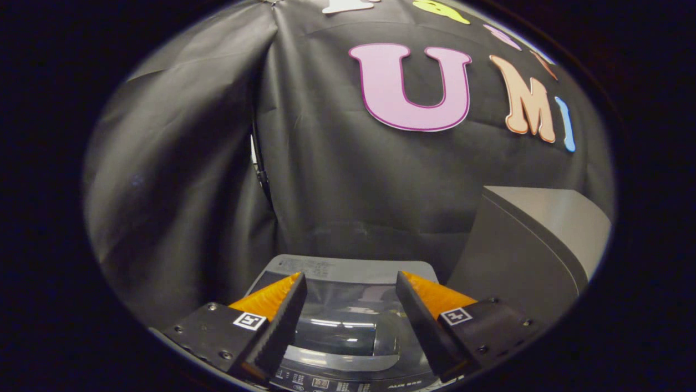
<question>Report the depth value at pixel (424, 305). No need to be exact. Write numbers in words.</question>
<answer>eight centimetres</answer>
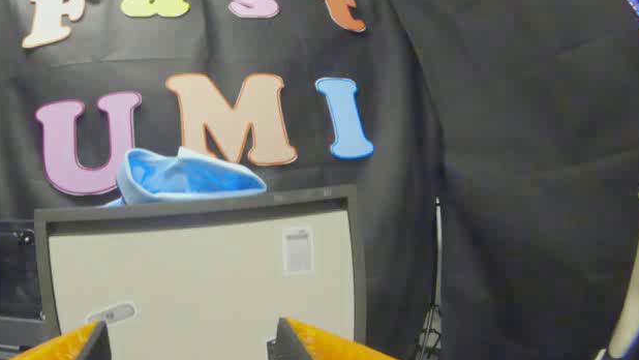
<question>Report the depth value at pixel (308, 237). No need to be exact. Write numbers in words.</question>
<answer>thirty-six centimetres</answer>
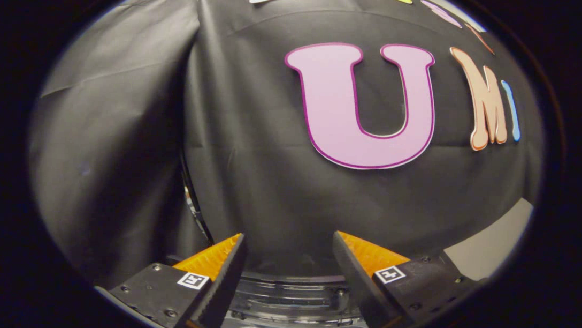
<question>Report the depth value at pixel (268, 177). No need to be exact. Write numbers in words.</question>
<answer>thirty-four centimetres</answer>
